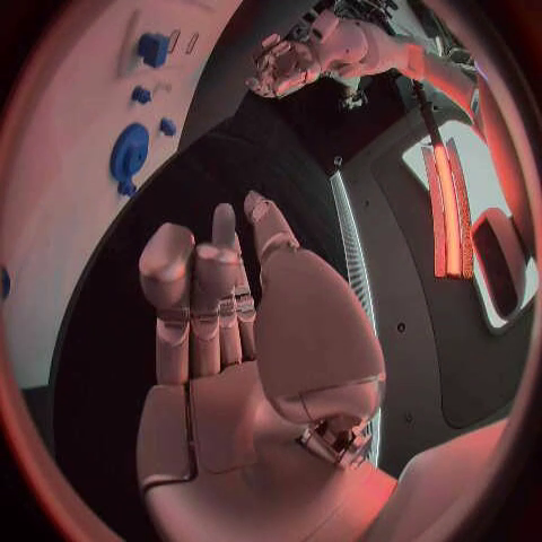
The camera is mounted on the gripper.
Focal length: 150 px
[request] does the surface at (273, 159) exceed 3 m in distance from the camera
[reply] No
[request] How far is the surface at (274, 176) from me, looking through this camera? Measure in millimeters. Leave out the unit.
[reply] 1256
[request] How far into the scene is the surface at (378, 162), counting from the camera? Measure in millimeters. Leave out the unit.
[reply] 1713
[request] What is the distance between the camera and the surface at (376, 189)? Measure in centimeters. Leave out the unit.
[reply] 168
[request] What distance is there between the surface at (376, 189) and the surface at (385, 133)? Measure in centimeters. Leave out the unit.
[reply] 103
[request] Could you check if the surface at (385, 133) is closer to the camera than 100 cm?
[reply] No
